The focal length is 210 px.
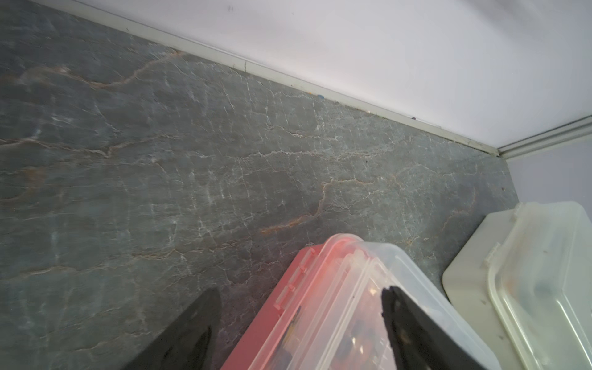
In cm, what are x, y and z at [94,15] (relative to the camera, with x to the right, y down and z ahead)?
(-20.8, -16.0, 21.2)

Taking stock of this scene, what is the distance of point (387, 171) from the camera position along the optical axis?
0.348 meters

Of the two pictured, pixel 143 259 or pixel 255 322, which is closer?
pixel 143 259

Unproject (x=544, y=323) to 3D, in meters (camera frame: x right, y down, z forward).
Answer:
(0.289, 0.156, 0.243)

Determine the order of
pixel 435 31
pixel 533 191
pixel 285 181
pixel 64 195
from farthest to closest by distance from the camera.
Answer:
pixel 533 191, pixel 435 31, pixel 285 181, pixel 64 195

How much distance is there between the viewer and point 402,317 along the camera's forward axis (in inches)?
3.18

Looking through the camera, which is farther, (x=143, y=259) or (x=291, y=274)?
(x=291, y=274)

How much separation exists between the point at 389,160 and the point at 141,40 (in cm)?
37.1

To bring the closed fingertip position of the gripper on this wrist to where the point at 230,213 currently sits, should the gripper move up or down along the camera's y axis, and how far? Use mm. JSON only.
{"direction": "up", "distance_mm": 19}

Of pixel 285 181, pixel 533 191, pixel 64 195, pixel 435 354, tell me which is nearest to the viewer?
pixel 435 354

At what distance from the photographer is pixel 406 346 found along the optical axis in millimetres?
79

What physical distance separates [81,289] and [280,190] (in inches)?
7.26

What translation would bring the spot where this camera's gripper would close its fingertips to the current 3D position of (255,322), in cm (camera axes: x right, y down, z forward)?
(-4.2, 7.6, 10.4)

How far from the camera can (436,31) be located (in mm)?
281

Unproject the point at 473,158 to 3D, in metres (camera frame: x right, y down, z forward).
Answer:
(0.417, -0.052, 0.494)

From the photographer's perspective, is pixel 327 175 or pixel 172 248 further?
pixel 327 175

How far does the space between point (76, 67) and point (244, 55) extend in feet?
0.564

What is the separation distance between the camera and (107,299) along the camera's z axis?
162 mm

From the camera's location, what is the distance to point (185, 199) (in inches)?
8.04

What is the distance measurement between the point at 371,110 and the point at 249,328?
13.93 inches

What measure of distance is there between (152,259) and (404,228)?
0.329 metres

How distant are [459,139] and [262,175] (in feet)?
1.750

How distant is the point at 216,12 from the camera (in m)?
0.238

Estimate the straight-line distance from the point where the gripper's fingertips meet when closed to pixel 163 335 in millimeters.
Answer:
52

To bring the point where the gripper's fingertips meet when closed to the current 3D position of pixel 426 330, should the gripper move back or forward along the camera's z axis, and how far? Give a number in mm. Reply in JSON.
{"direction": "back", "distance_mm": 27}

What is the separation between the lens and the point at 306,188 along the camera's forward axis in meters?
0.269

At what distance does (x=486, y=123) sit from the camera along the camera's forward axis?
0.489m
